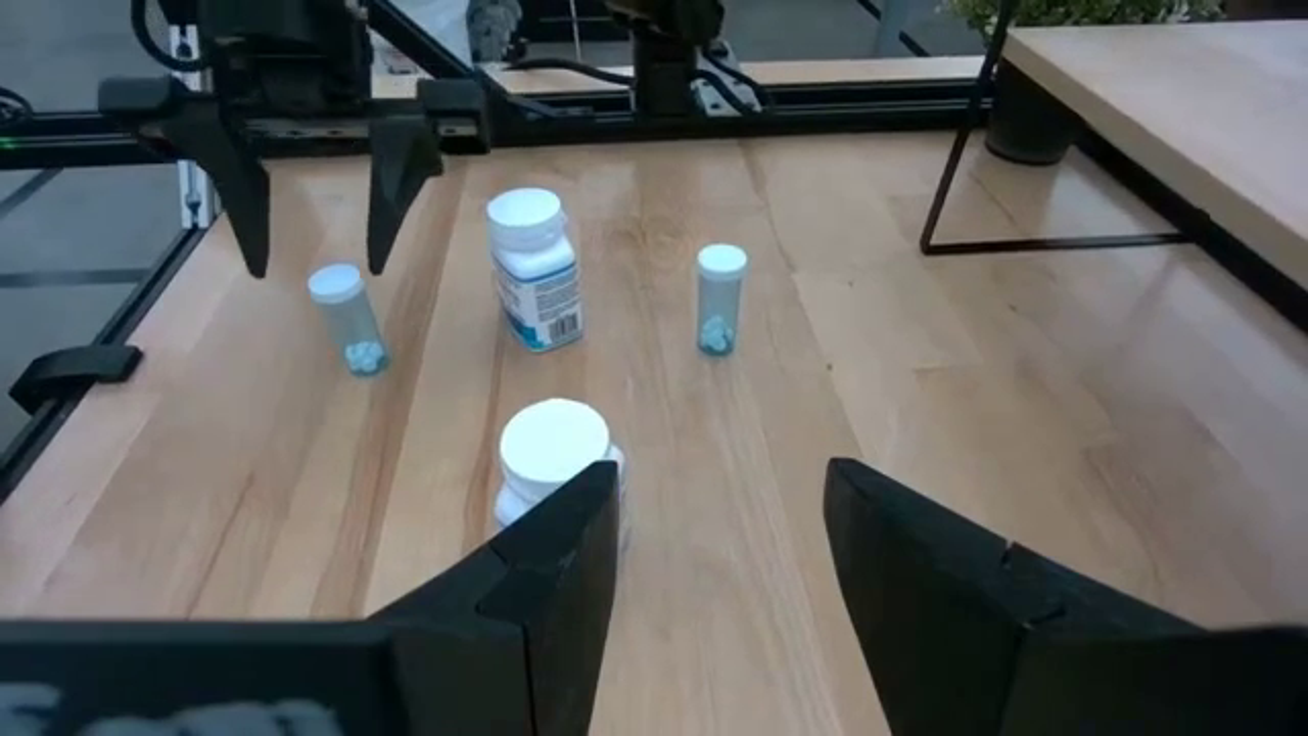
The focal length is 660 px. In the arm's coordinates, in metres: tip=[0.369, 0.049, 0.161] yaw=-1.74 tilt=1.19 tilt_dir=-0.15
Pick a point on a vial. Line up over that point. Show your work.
Vial: at (338, 293)
Going straight down, the gripper lands: below the picture
Gap right in the picture: about -0.180 m
Gap up in the picture: about 0.208 m
Picture right, in the arm's axes = (cos(yaw), sin(yaw)) = (cos(-1.74), sin(-1.74)) = (-0.168, -0.986)
Picture up, in the arm's axes = (-sin(yaw), cos(yaw)) = (0.986, -0.168)
Move = gap right * picture right + gap up * picture up = -0.180 * (-0.168, -0.986) + 0.208 * (0.986, -0.168) = (0.235, 0.143) m
New position = tip + move = (0.369, 0.049) + (0.235, 0.143) = (0.604, 0.192) m
Length of the move = sqrt(0.235^2 + 0.143^2) = 0.275 m
Already lined up (within 0.02 m)? 0.275 >= 0.02, so no
